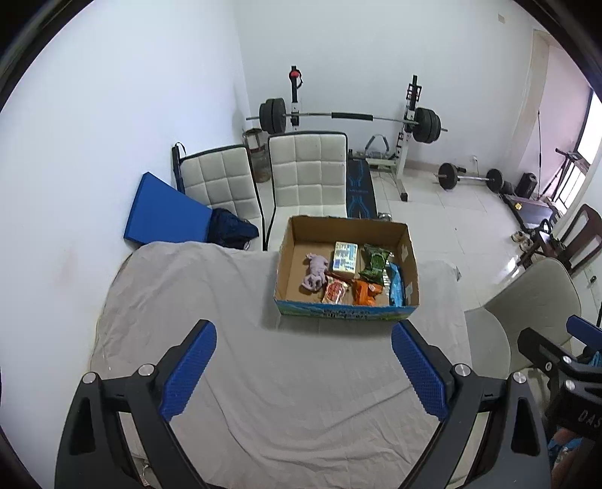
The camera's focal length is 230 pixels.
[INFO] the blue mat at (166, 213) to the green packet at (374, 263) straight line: 0.808 m.
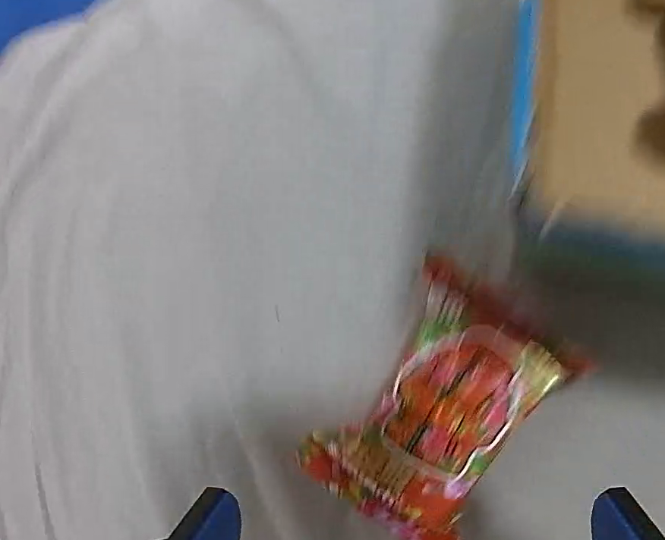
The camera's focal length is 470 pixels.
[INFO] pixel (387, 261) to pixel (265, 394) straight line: 0.088 m.
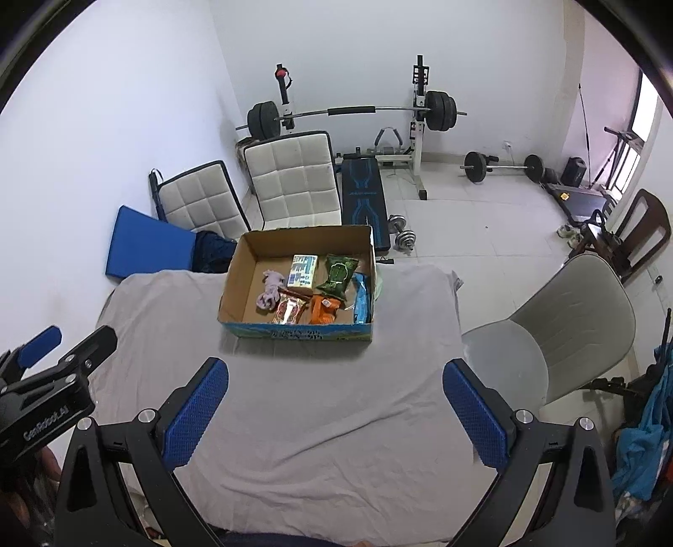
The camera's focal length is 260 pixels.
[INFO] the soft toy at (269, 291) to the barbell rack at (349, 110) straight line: 1.508 m.
